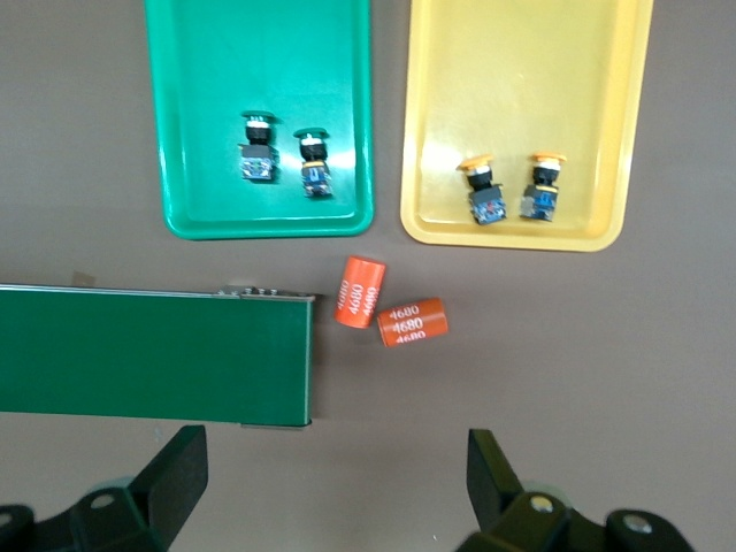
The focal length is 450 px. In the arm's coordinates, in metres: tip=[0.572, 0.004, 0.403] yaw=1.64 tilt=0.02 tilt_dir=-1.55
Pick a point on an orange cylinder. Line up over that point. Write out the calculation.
Orange cylinder: pixel (420, 321)
Going straight down, the gripper lands at: (364, 292)
Gap right in the picture ≈ 0.067 m
Gap up in the picture ≈ -0.037 m
Picture right, in the arm's axes = (cos(yaw), sin(yaw)) = (cos(1.64), sin(1.64)) = (-0.069, 0.998)
Picture up, in the arm's axes = (-sin(yaw), cos(yaw)) = (-0.998, -0.069)
Move = gap right × picture right + gap up × picture up = 0.067 × (-0.069, 0.998) + (-0.037) × (-0.998, -0.069) = (0.032, 0.069) m
Target = tip + move = (0.572, 0.004) + (0.032, 0.069) = (0.604, 0.073) m
Distance to move = √(0.032² + 0.069²) = 0.076 m
Lined up to begin with (within 0.02 m)? 0.076 ≥ 0.02, so no
